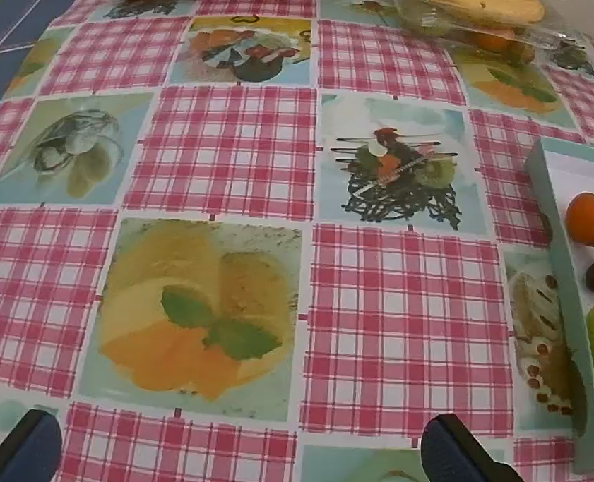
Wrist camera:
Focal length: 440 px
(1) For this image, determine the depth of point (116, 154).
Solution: ~0.289m
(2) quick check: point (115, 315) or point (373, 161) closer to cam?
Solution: point (115, 315)
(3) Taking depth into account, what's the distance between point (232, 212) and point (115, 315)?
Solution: ~0.094m
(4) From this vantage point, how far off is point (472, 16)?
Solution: ~0.337m
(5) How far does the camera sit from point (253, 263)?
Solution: ~0.248m
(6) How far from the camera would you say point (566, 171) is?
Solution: ~0.300m
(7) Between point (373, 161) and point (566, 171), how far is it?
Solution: ~0.167m
